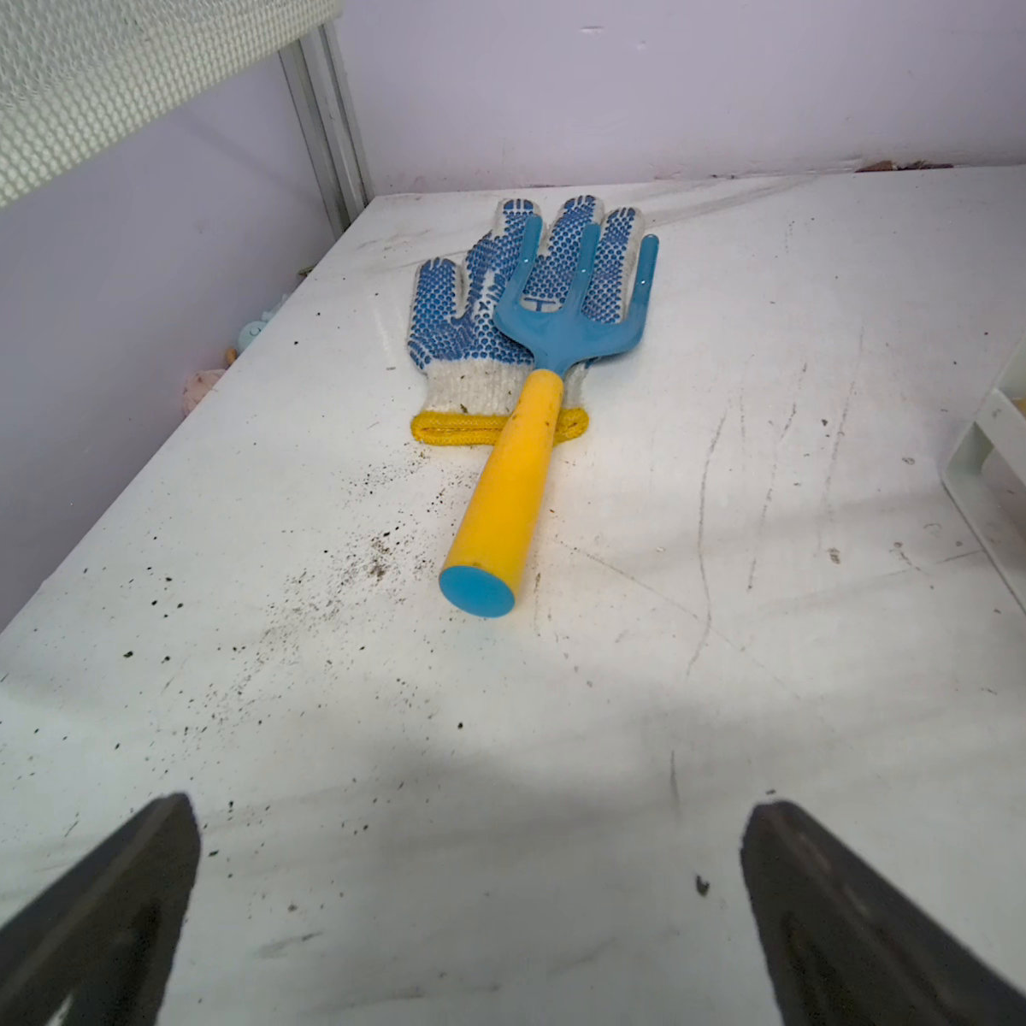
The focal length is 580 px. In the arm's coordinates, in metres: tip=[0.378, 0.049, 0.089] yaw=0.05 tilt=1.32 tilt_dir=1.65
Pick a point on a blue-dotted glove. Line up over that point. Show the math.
Blue-dotted glove: at (472, 302)
Where the gripper would land: (517, 943)
Gap right in the image ≈ -0.006 m
Gap up in the image ≈ 0.258 m
Image right, in the arm's axes = (cos(yaw), sin(yaw)) = (cos(0.05), sin(0.05)) = (0.999, 0.050)
Image up, in the arm's axes = (-sin(yaw), cos(yaw)) = (-0.050, 0.999)
Move = gap right · image right + gap up · image up = -0.006 · (0.999, 0.050) + 0.258 · (-0.050, 0.999) = (-0.019, 0.257) m
New position = tip + move = (0.378, 0.049) + (-0.019, 0.257) = (0.359, 0.306) m
Distance to move = √((-0.019)² + 0.257²) = 0.258 m
Lined up already (within 0.02 m)? 0.258 ≥ 0.02, so no
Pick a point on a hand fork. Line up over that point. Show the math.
Hand fork: at (514, 462)
Where the gripper would land: (517, 943)
Gap right in the image ≈ 0.009 m
Gap up in the image ≈ 0.126 m
Image right, in the arm's axes = (cos(yaw), sin(yaw)) = (cos(0.05), sin(0.05)) = (0.999, 0.050)
Image up, in the arm's axes = (-sin(yaw), cos(yaw)) = (-0.050, 0.999)
Move = gap right · image right + gap up · image up = 0.009 · (0.999, 0.050) + 0.126 · (-0.050, 0.999) = (0.003, 0.126) m
New position = tip + move = (0.378, 0.049) + (0.003, 0.126) = (0.381, 0.175) m
Distance to move = √(0.003² + 0.126²) = 0.126 m
Lined up already (within 0.02 m)? 0.126 ≥ 0.02, so no
